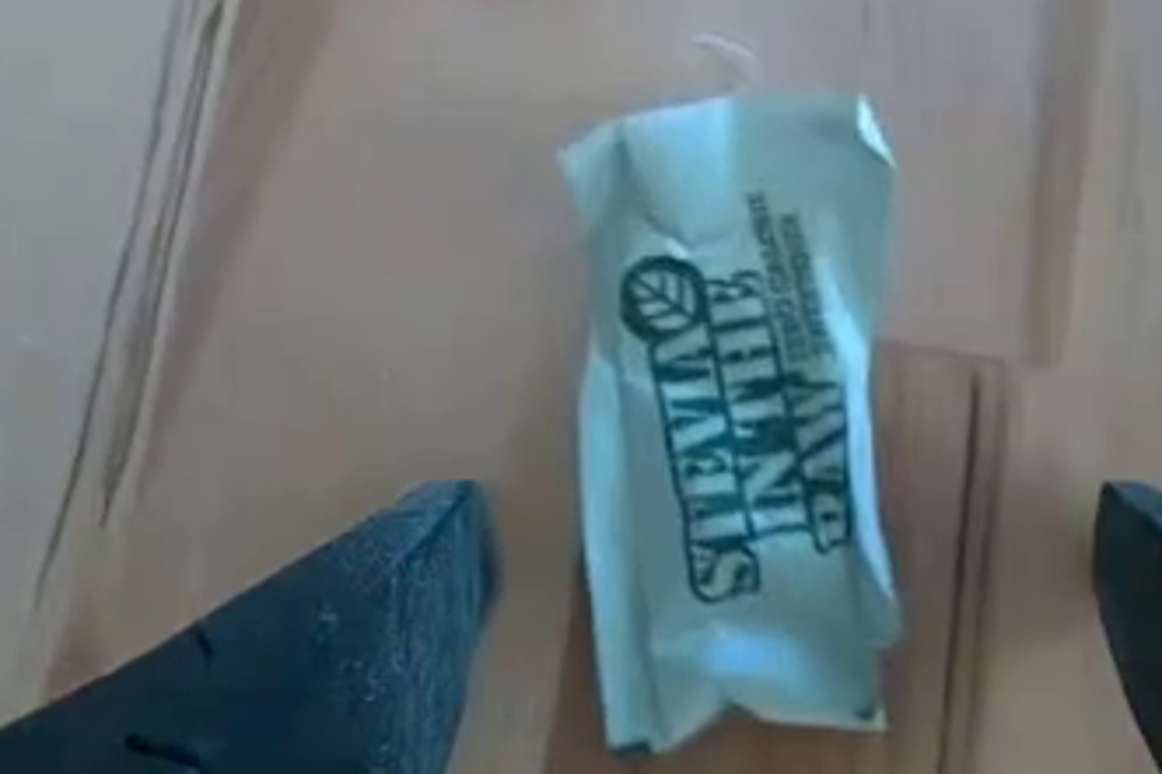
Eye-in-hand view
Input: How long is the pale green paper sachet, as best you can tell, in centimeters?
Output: 5.8
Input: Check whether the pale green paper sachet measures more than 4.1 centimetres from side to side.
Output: No
